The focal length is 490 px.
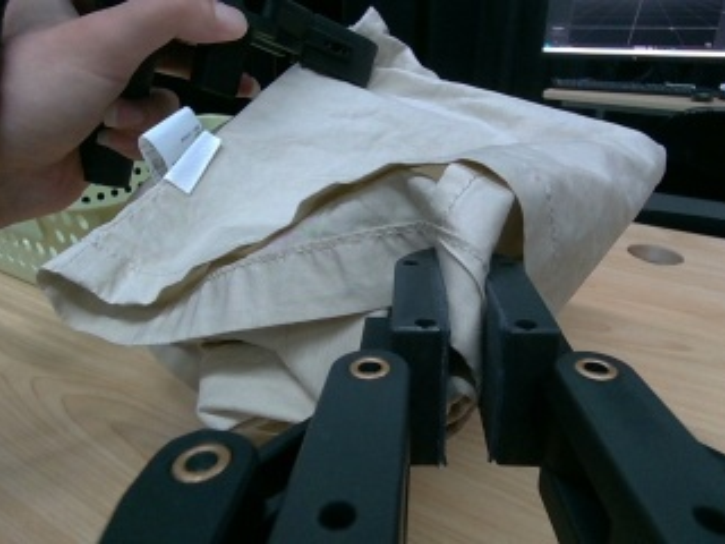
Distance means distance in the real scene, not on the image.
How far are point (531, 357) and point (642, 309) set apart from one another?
33.0 centimetres

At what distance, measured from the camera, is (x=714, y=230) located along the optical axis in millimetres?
1215

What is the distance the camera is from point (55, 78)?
0.575ft

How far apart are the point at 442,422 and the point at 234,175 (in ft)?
0.477

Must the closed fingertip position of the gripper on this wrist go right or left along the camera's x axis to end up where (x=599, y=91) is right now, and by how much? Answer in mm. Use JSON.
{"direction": "right", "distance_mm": 685}

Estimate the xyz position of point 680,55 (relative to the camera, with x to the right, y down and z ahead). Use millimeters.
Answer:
(1012, -690, 1474)

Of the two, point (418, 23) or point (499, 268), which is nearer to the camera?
point (499, 268)

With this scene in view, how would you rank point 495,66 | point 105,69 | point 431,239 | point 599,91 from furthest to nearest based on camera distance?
point 495,66, point 599,91, point 105,69, point 431,239

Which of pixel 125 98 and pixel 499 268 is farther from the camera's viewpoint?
pixel 125 98

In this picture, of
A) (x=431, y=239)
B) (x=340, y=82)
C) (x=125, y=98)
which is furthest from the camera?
(x=340, y=82)

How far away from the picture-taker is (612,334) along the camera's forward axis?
32.0 centimetres

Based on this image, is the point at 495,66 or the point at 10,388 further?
the point at 495,66

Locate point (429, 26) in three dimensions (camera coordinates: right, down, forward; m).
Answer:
(0.224, -0.817, 1.616)

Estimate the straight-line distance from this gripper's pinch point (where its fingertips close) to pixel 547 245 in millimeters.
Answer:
31

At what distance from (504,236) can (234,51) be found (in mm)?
165

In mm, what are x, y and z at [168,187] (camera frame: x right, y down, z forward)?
(-71, -32, 189)

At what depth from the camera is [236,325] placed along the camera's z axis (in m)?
0.136

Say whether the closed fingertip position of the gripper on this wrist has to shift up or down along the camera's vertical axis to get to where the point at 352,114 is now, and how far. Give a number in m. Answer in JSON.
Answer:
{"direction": "up", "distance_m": 0.078}

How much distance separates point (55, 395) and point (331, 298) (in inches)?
8.69

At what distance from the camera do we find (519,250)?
0.365ft

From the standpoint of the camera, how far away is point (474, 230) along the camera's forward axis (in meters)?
0.101

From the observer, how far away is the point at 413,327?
7.6cm

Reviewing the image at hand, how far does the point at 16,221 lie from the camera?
20.2 cm

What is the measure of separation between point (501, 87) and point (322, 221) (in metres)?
2.205

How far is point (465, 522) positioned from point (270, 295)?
13.1cm

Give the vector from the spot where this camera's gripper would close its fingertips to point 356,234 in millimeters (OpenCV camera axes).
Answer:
(-20, -16, 13)

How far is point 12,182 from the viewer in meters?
0.190
